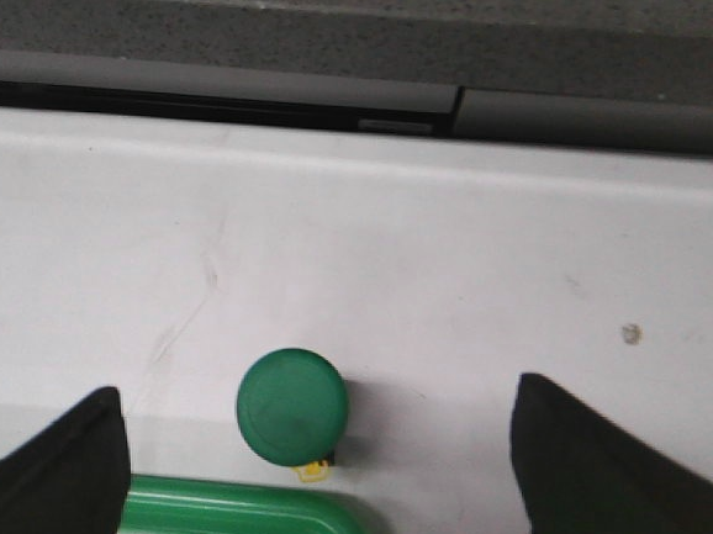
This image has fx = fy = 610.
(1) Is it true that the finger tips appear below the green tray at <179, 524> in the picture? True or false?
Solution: false
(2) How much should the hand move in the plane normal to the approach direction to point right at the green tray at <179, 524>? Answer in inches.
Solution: left by 2.4, then down by 4.8
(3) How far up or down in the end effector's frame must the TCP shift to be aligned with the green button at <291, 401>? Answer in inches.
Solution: down by 1.7
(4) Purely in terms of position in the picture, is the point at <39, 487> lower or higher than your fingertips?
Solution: lower
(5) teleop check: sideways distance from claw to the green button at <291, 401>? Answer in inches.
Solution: left by 0.4
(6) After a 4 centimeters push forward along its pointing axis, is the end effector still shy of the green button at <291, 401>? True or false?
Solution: true
